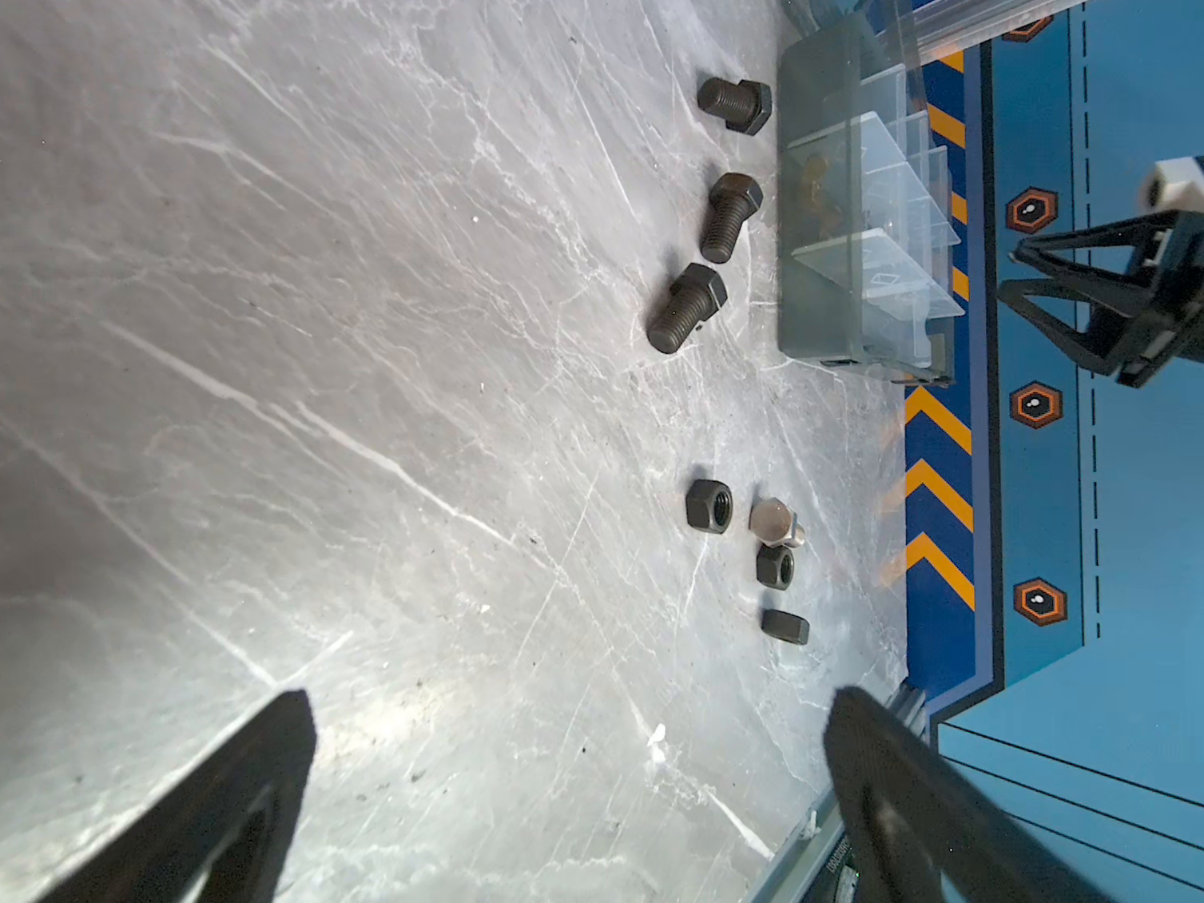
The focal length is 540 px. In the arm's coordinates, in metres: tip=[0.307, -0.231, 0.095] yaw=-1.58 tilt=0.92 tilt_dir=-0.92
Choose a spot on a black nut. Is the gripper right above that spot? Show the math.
Black nut: pixel (712, 505)
Where the gripper would land: (354, 619)
Offset right in the image ≈ 0.174 m
Offset up in the image ≈ 0.016 m
Image right, in the arm's axes = (cos(yaw), sin(yaw)) = (cos(-1.58), sin(-1.58)) = (-0.009, -1.000)
Image up, in the arm's axes = (-sin(yaw), cos(yaw)) = (1.000, -0.009)
Move = offset right * image right + offset up * image up = 0.174 * (-0.009, -1.000) + 0.016 * (1.000, -0.009) = (0.014, -0.174) m
New position = tip + move = (0.307, -0.231) + (0.014, -0.174) = (0.321, -0.405) m
Distance to move = sqrt(0.014^2 + (-0.174)^2) = 0.175 m
Lined up (within 0.02 m)? 0.175 >= 0.02, so no
